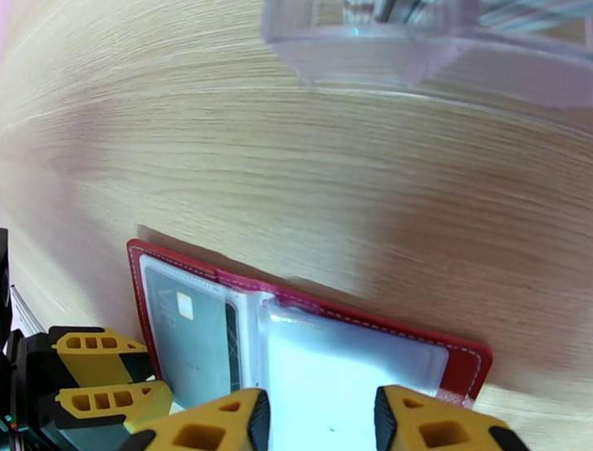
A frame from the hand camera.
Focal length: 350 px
Need the closer of point (144, 236) and point (282, 6) to the camera.
Point (282, 6), by the look of it.
Estimate, in the real 3D scene, the distance from point (144, 236) to point (592, 325).
Straight line: 18.4 cm.
What's the z-distance of point (564, 407) from the camera?
That's 7.5 cm.
Say which is more distant from the camera: point (178, 254) or point (513, 164).
Point (178, 254) is farther.
Estimate how far from the lens point (38, 228) is.
Depth: 25.8 cm.
How far is point (592, 325) from where the picture was taken?
It's about 6.8 cm away.
